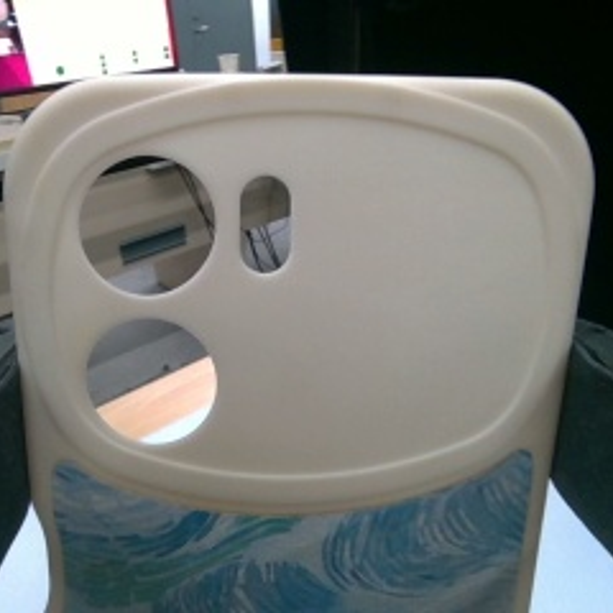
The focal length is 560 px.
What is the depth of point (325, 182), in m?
0.07
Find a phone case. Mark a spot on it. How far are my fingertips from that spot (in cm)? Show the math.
Where the fingertips would meet: at (278, 342), depth ≈ 11.4 cm
Phone case: at (353, 307), depth ≈ 7.8 cm
Ahead = object depth − fingertip depth = 7.8 − 11.4 = -3.6 cm
Right of the fingertips ≈ 0.8 cm
Down from the fingertips ≈ -0.7 cm
Straight-line distance = √(ahead² + right² + down²) = √((-3.6)² + 0.8² + (-0.7)²) = 3.8 cm
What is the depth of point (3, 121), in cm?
153.3
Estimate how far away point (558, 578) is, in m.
0.30
